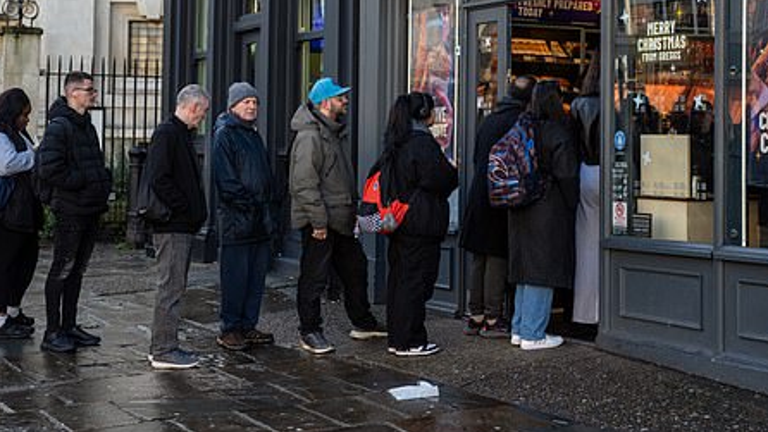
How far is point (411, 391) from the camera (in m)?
8.016
